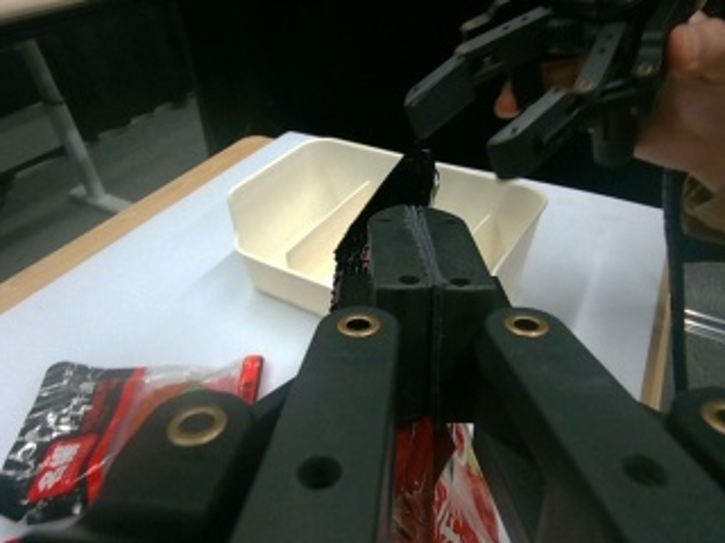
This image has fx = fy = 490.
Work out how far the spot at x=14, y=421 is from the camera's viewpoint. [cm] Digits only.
35.8
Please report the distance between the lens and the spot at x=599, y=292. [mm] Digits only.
420
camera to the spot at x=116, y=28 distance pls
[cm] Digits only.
221.4
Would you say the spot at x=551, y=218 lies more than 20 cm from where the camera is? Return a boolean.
True
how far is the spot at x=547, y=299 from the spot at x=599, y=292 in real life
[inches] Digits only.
1.9
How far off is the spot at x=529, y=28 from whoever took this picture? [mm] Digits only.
243
